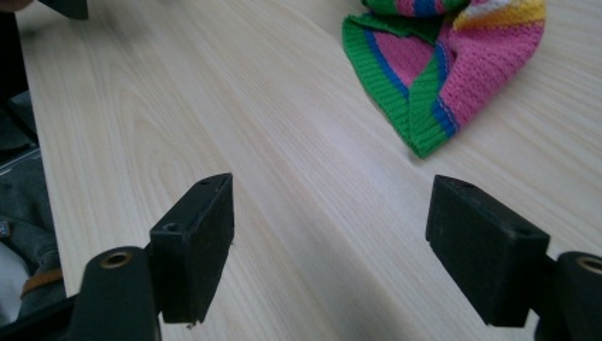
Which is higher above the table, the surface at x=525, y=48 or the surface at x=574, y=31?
surface at x=525, y=48
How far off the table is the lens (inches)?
6
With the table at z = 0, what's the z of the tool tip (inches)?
2
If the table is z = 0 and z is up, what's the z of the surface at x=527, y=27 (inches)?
1
